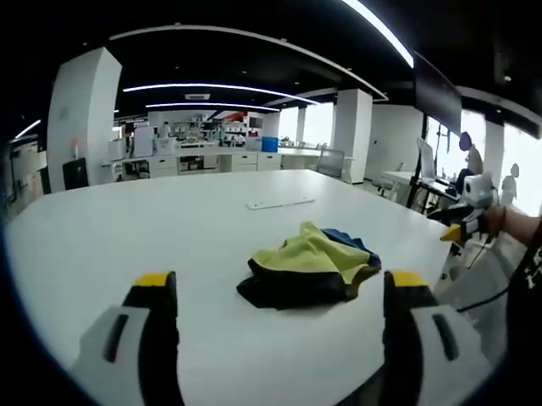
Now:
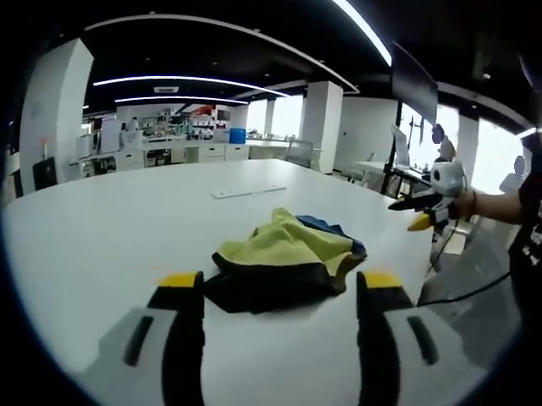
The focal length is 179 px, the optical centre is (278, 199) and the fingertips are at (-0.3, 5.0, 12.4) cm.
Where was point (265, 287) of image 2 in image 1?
[289, 290]
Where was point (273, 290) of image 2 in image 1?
[296, 292]
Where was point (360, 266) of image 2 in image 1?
[375, 276]
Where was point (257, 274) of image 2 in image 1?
[284, 278]
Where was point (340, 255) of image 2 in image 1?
[356, 266]
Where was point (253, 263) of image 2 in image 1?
[282, 269]
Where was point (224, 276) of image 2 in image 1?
[257, 278]
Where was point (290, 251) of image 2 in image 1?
[313, 261]
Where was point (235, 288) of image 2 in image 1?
[265, 289]
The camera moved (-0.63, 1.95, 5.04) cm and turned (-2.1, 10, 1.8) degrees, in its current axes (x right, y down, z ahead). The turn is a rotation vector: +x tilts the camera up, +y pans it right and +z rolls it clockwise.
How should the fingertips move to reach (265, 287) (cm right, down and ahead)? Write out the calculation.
Same point in image 1: (289, 290)
Lens distortion: small
Without the rotation = (289, 290) rotated by (2.1, -10, -1.8) degrees = (260, 282)
Parallax in x = 260 - 265 = -5 px, too small to triangulate
Estimated depth ≈ 21.9 cm
Right of the camera ≈ -1.7 cm
Down from the camera ≈ 11.9 cm
From the fingertips = (right, down, depth) - fingertips = (-1.7, 11.9, 21.9) - (-0.3, 5.0, 12.4) = (-1.4, 6.9, 9.5) cm
Would the fingertips close on that exact spot? no
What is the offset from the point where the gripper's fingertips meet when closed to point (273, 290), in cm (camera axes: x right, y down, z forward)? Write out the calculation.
Same point in image 1: (296, 292)
Lens distortion: small
Without the rotation = (296, 292) rotated by (2.1, -10, -1.8) degrees = (267, 283)
Parallax in y = 283 - 290 = -7 px, too small to triangulate
Estimated depth ≈ 21.8 cm
Right of the camera ≈ -0.6 cm
Down from the camera ≈ 12.3 cm
From the fingertips = (right, down, depth) - fingertips = (-0.6, 12.3, 21.8) - (-0.3, 5.0, 12.4) = (-0.3, 7.3, 9.4) cm
Would the fingertips close on that exact spot? no
